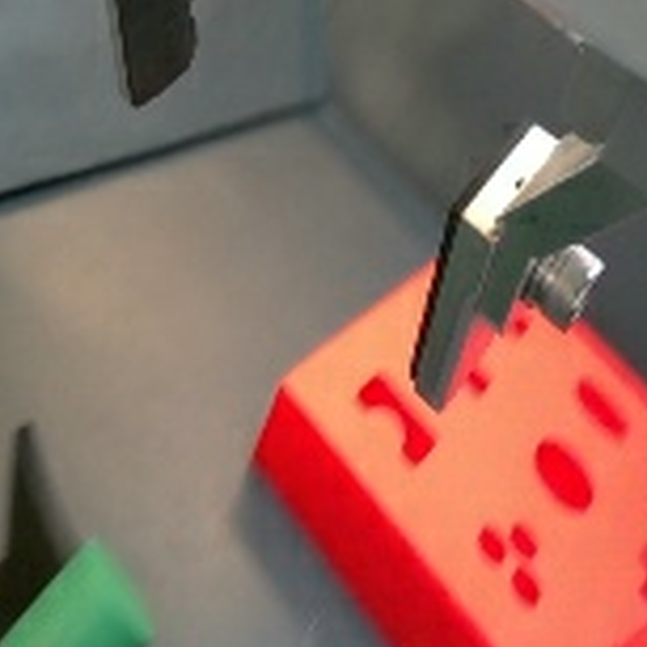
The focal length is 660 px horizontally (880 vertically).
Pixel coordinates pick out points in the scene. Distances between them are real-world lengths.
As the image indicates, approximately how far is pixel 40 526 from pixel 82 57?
280 mm

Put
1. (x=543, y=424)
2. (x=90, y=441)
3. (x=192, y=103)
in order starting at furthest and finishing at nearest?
(x=192, y=103), (x=543, y=424), (x=90, y=441)

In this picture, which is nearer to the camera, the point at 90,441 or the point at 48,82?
the point at 90,441

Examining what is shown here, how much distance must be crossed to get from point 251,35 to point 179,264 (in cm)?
20.1

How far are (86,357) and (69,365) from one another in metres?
0.01

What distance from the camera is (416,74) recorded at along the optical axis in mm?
576

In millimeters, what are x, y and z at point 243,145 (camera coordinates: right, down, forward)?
(-65, -107, 528)

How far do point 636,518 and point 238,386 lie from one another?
22.8cm

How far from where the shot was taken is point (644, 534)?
0.38 m

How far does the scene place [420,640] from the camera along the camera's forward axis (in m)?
0.32

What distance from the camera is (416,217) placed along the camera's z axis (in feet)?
1.87

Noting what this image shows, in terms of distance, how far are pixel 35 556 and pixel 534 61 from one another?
1.492 ft

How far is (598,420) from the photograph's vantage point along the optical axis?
44.1cm

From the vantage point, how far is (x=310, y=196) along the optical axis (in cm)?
52.6

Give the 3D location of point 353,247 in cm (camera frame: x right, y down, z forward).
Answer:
(2.2, -4.4, 51.0)

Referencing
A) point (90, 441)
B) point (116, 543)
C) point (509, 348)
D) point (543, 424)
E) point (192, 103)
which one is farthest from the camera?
point (192, 103)

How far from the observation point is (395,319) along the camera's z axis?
394 millimetres

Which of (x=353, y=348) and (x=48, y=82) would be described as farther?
(x=48, y=82)

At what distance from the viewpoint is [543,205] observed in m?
0.11

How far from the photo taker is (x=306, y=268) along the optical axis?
1.553ft

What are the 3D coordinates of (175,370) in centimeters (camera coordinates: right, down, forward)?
(-8.5, 2.0, 37.2)

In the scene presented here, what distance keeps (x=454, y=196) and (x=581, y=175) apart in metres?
0.48

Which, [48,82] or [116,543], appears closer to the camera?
[116,543]
